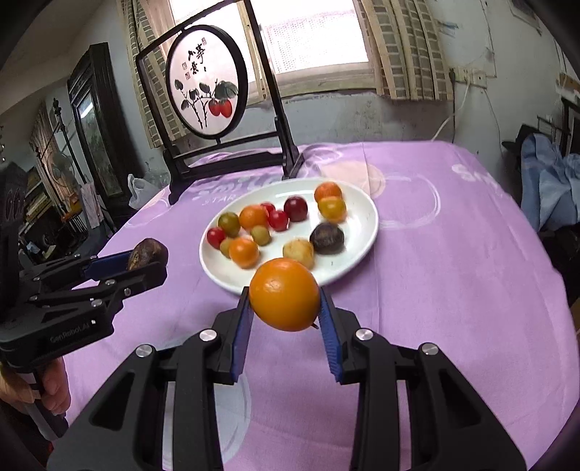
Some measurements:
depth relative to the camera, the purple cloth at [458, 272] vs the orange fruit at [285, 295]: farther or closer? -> farther
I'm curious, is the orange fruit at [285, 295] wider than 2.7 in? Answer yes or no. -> no
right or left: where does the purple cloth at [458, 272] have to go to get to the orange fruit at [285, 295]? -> left
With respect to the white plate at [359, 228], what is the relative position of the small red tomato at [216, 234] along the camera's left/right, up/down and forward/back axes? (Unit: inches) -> left: 8 in / down: 0 in / forward: 1 in
